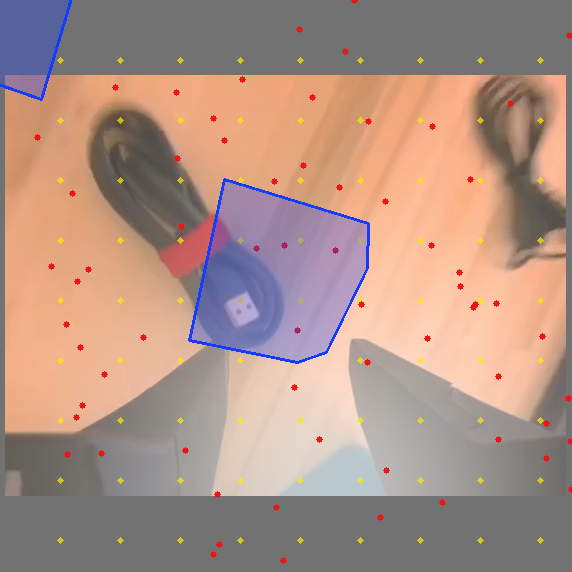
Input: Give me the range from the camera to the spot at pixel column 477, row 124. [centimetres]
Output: I'd say 23.5 centimeters.
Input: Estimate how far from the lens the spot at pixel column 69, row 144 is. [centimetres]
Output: Looks like 15.1 centimeters.
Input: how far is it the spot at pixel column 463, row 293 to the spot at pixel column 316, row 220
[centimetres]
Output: Approximately 12.1 centimeters.
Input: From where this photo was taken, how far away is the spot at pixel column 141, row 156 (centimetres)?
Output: I'd estimate 14.5 centimeters.
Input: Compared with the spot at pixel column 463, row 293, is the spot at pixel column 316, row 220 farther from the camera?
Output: no
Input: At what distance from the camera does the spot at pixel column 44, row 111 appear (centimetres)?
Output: 14.5 centimeters or so.
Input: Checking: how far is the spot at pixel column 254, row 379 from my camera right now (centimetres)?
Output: It's roughly 20.7 centimeters from the lens.
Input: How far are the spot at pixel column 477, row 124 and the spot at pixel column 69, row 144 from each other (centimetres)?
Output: Around 22.4 centimeters.
